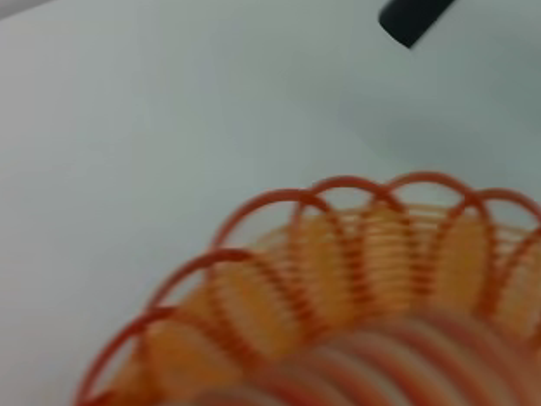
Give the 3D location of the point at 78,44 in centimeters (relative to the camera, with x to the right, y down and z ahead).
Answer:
(-8.4, -7.0, 47.7)

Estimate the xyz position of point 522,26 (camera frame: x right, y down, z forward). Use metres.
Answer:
(0.129, -0.090, 0.535)

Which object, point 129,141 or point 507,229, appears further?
point 129,141

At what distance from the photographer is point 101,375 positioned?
33.2cm

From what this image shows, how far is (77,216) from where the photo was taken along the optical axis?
15.35 inches

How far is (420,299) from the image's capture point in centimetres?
33.3

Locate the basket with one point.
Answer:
(387, 189)

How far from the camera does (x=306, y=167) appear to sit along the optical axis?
426 mm

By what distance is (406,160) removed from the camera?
43.7cm

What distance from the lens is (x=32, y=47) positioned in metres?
0.471

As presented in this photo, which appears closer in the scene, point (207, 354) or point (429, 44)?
point (207, 354)

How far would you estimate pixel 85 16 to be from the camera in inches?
19.53

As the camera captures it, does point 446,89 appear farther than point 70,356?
Yes

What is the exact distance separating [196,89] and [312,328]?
0.561 feet

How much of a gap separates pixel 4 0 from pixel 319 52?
144 mm

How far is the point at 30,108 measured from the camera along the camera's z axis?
17.21 inches

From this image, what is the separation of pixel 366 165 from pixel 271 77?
0.232 feet

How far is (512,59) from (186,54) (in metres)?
0.158
